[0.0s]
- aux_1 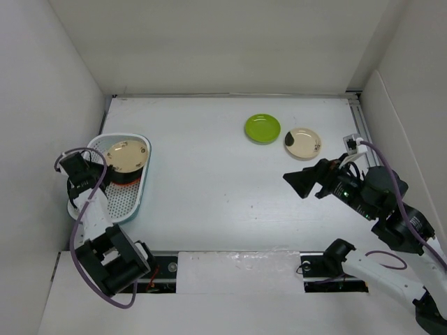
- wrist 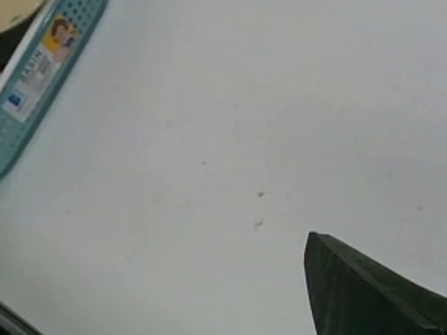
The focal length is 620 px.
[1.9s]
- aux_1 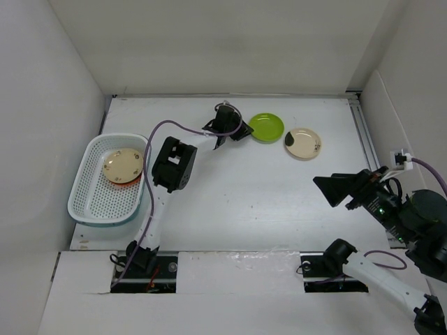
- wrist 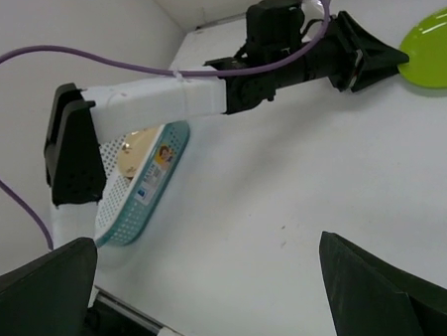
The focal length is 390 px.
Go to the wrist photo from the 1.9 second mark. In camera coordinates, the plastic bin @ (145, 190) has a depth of 75.4 cm.
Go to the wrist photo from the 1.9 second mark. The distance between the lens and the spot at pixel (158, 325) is 63.5 cm.
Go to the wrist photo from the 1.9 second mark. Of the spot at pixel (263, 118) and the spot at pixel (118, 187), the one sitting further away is the spot at pixel (118, 187).
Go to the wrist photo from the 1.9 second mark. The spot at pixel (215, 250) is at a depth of 64.0 cm.
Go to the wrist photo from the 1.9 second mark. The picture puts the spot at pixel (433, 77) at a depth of 55.1 cm.
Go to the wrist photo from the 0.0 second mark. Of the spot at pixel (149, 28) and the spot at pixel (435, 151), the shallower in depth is the spot at pixel (435, 151).
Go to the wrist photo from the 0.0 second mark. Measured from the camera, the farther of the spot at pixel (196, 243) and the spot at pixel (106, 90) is the spot at pixel (106, 90).
